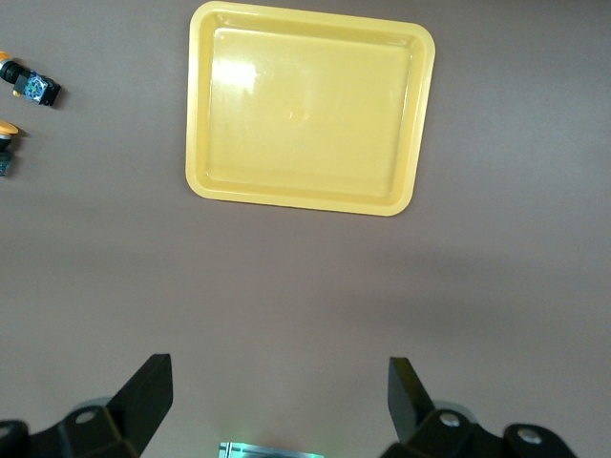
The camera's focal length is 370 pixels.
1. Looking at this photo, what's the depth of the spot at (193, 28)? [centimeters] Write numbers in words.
Forty-nine centimetres.
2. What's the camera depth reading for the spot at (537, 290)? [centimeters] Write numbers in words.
Sixty-one centimetres.
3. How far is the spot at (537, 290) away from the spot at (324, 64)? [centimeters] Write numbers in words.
Fifty centimetres.
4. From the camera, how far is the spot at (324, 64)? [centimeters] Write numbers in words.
Fifty-three centimetres.
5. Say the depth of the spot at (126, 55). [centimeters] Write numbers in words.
Fifty-three centimetres.
